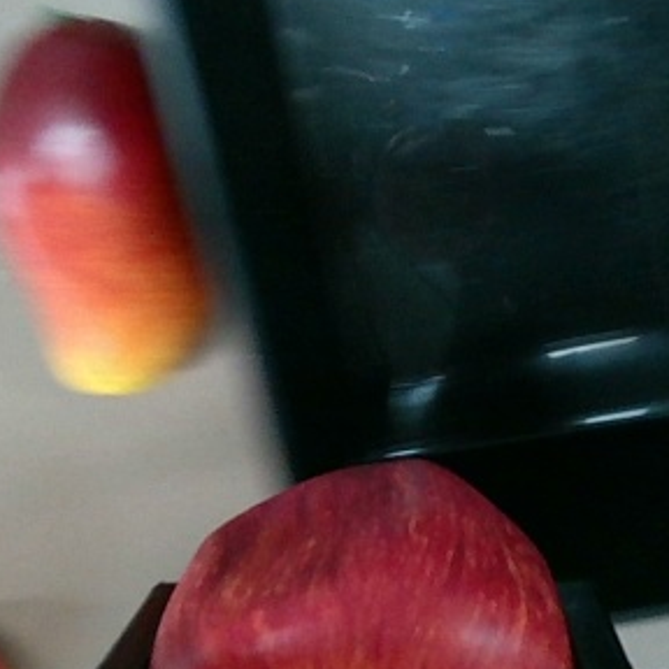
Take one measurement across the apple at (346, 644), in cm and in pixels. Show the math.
True size ≈ 6.0 cm
Edges: (156, 644), (570, 644)
Size in pixels = 570 - 156 = 414 px
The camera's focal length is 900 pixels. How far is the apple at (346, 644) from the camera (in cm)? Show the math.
Distance from the camera = focal length · true size / size in pixels = 900 · 6.0 / 414 = 13.0 cm
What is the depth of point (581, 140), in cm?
30.8
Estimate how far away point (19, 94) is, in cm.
25.9
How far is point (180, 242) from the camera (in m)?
0.277
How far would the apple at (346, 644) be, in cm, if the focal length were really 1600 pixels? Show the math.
Distance from the camera = focal length · true size / size in pixels = 1600 · 6.0 / 414 = 23.2 cm
